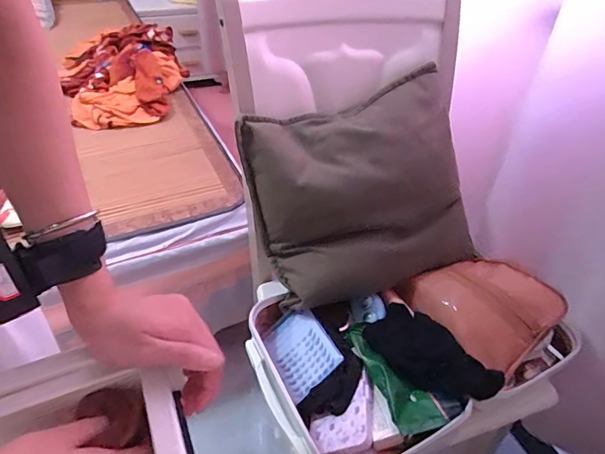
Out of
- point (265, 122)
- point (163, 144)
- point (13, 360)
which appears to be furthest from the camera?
point (163, 144)

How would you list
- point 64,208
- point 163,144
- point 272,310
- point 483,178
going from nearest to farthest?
point 64,208 → point 272,310 → point 483,178 → point 163,144

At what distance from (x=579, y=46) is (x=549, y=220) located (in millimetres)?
312

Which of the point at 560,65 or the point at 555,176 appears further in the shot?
the point at 555,176

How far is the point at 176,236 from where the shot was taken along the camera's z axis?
89.8 cm

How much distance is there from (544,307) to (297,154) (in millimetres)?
427

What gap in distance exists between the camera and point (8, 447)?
1.003 feet

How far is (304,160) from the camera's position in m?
0.65

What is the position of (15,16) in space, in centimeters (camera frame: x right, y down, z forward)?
(-19.3, -14.2, 29.2)

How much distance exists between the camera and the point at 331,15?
75.9cm

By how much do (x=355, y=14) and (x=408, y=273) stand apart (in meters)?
0.47

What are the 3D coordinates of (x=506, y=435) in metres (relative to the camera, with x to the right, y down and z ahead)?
(0.471, 0.479, 0.989)

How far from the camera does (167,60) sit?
147.1cm

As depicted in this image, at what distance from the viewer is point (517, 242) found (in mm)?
851

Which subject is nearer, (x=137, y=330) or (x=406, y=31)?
(x=137, y=330)

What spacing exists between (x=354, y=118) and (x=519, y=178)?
331 mm

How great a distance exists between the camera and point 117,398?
36.7 cm

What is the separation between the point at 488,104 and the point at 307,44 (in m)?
0.37

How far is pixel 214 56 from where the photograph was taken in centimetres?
217.9

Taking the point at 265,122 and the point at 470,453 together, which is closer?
the point at 265,122

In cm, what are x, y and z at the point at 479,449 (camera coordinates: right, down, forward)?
(39.4, 49.4, 95.6)

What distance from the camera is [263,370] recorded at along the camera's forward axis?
62.9 cm

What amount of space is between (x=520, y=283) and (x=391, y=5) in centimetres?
51.5
